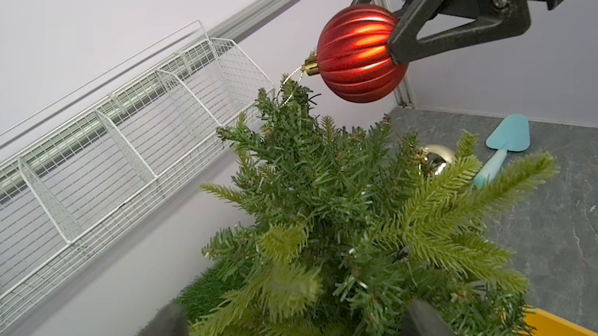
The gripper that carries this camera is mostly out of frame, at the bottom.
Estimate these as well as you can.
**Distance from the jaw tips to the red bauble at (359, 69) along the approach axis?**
12 centimeters.

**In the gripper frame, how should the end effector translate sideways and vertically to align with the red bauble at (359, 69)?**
Right 4 centimeters / up 2 centimeters.

